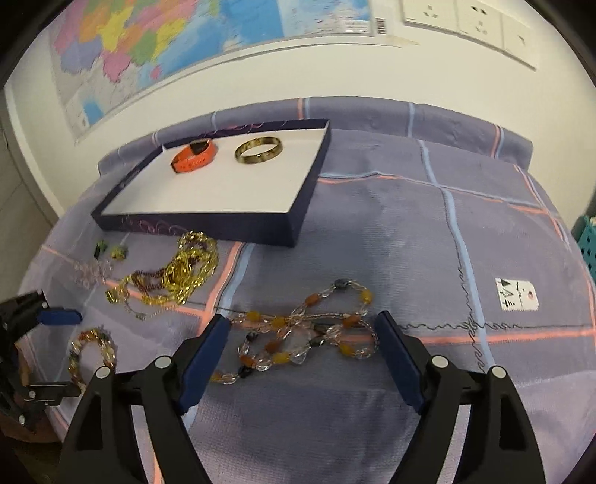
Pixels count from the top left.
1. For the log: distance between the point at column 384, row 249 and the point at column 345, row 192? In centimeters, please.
Around 7.2 cm, point to point.
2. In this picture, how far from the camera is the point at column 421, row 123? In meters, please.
Its depth is about 0.268 m.
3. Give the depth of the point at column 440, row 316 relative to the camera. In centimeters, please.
Approximately 11.2 cm.
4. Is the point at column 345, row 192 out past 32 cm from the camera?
no
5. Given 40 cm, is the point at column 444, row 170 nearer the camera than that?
yes
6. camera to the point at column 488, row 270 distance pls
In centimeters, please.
It's about 12.3 cm away.
